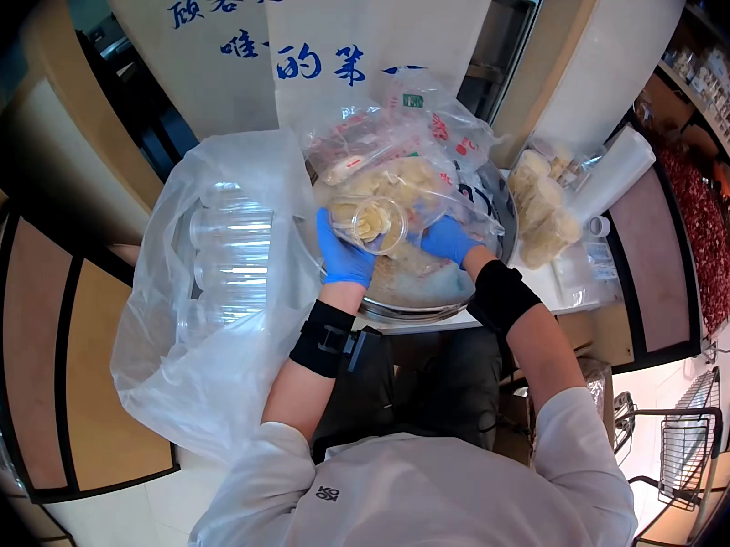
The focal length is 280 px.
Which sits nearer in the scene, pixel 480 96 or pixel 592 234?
pixel 592 234

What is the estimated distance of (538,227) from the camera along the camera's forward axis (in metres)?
0.502

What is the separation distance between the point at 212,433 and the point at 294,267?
28.9 cm

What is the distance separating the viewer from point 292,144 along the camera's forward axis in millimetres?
419

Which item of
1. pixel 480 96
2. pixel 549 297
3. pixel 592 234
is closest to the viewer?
pixel 549 297

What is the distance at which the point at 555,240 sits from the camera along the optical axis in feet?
1.485

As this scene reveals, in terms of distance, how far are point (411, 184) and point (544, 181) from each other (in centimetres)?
27.8

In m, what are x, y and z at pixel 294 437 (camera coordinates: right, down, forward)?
(-0.093, 0.215, 0.314)

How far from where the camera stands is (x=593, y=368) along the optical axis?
1.742 feet

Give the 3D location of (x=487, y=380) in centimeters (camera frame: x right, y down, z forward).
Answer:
(25.8, 22.7, 52.4)

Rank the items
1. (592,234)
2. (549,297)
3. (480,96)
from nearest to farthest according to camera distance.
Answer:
(549,297) < (592,234) < (480,96)

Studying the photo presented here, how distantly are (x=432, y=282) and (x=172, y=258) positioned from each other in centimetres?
47.2

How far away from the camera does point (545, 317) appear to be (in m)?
0.304

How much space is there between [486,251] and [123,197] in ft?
3.425

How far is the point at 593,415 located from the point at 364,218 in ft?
1.336

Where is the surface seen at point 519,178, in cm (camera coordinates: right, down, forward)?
(33.2, -20.4, 51.2)

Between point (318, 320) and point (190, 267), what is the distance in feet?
0.821

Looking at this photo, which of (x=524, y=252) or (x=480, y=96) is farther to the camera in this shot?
(x=480, y=96)

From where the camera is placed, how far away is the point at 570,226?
16.94 inches

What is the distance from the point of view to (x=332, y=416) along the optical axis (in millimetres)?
490

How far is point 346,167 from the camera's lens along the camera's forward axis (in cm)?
57.8

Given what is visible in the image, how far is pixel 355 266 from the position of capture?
1.328 ft

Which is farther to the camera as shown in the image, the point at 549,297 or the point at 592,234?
the point at 592,234
